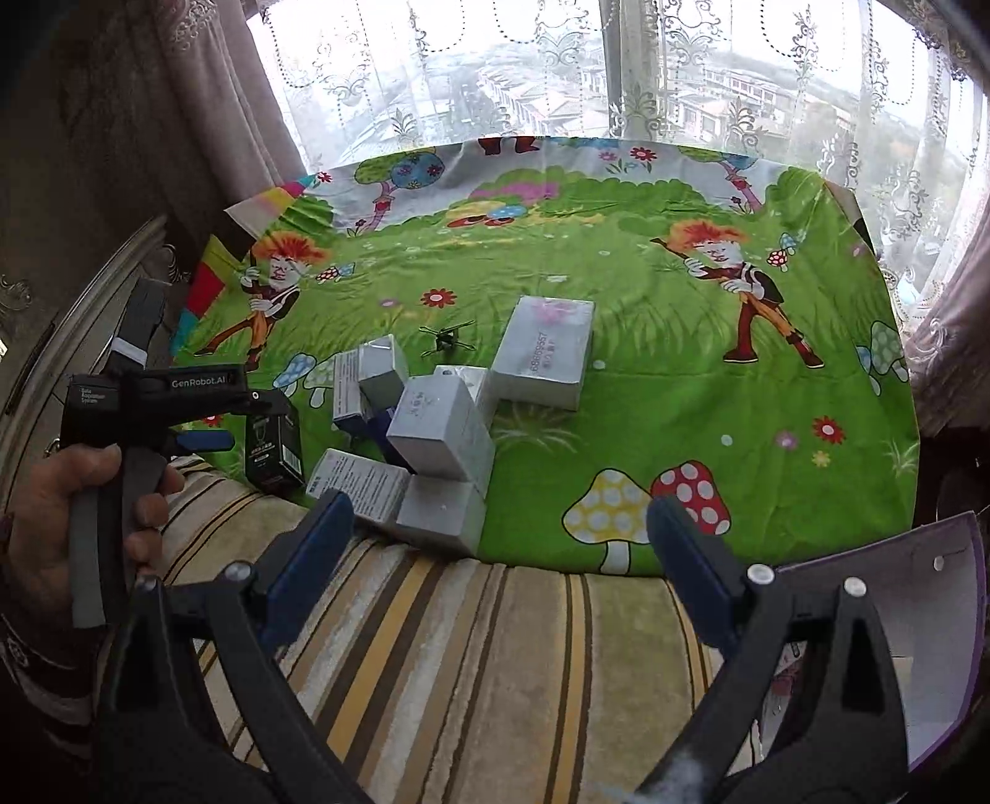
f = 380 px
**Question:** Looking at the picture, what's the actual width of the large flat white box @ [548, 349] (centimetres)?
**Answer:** 6.6 cm

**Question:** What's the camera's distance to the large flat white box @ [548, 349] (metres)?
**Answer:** 0.279 m

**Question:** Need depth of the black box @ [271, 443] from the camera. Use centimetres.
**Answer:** 25.7 cm

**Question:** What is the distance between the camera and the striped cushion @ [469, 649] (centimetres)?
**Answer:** 14.1 cm

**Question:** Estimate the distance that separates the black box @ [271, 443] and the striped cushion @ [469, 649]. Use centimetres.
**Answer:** 21.5 cm

